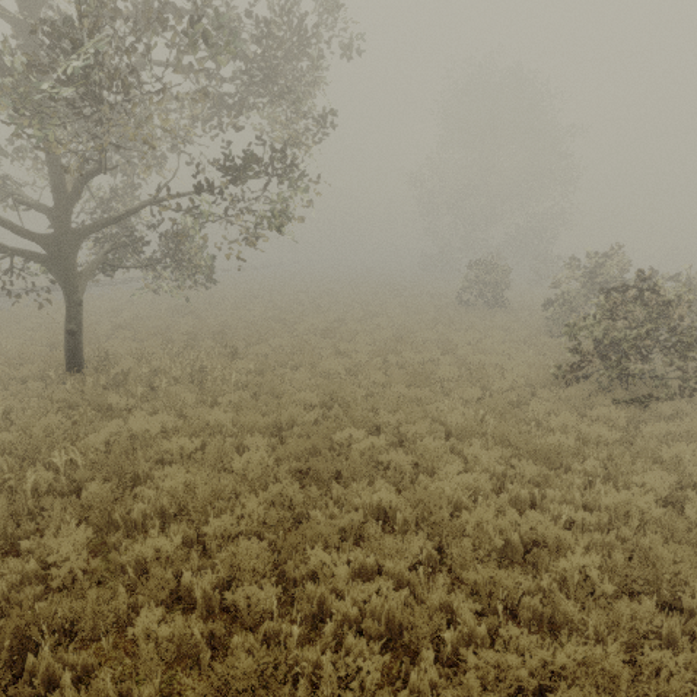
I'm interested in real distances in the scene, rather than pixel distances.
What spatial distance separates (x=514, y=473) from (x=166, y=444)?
219 inches

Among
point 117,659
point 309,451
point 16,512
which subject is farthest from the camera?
point 309,451

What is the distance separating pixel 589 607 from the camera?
4788mm

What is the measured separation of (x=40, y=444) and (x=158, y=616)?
487cm

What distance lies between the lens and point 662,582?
501 centimetres

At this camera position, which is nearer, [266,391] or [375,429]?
[375,429]

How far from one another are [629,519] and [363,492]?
11.5ft

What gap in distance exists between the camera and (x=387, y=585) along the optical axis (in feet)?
15.7

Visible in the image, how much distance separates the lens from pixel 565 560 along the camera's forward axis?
4877 mm

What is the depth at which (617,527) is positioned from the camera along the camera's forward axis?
649cm

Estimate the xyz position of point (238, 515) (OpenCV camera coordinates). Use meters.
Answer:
(-1.54, 2.33, 6.36)

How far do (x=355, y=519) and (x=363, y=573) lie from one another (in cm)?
79

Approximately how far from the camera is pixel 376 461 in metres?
7.97

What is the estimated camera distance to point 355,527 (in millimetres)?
5991

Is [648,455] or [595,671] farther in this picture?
[648,455]

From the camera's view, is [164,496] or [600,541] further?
[164,496]

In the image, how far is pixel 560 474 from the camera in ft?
24.3

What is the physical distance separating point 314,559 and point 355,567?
1.79 ft

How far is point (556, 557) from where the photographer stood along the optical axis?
18.3ft

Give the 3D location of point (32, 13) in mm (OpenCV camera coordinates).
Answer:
(-6599, -6966, 9884)

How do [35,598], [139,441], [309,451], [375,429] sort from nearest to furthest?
[35,598] < [309,451] < [139,441] < [375,429]
